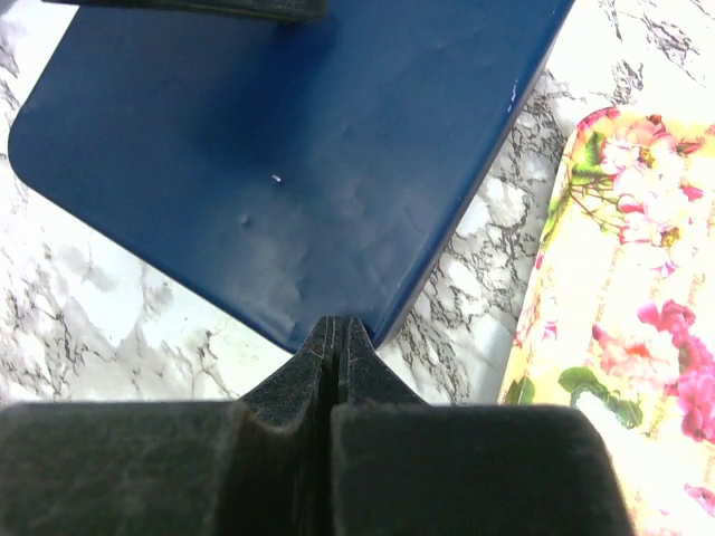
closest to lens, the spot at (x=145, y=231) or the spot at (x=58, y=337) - The spot at (x=145, y=231)
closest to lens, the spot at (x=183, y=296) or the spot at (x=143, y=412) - The spot at (x=143, y=412)
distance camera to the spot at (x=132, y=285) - 241 mm
